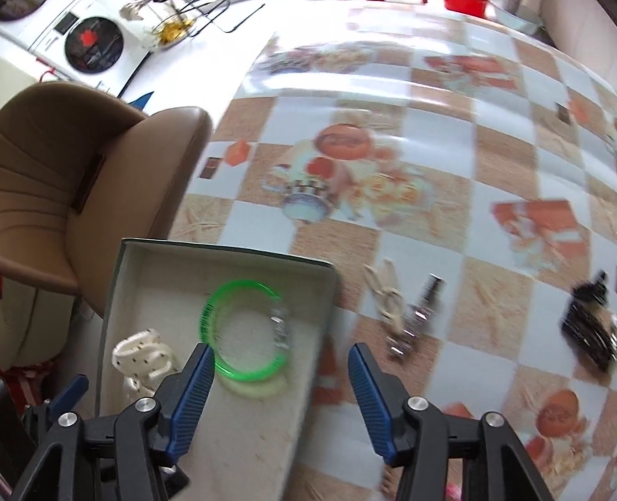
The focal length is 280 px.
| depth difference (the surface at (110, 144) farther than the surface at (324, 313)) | 367 mm |
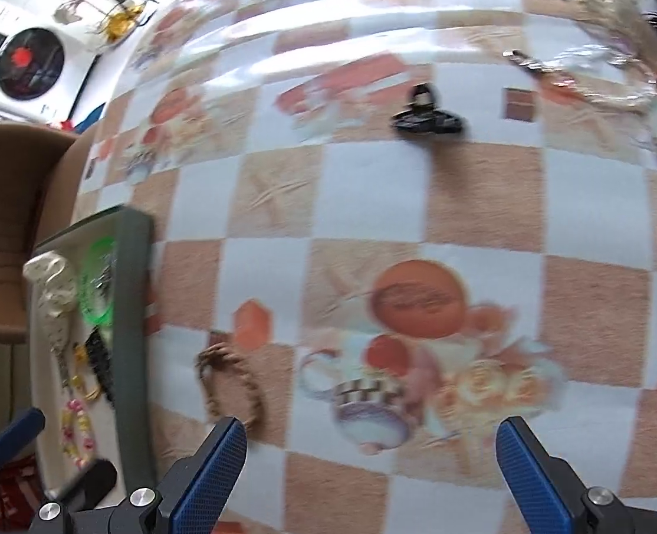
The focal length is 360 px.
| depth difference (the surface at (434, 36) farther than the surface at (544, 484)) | 153 mm |
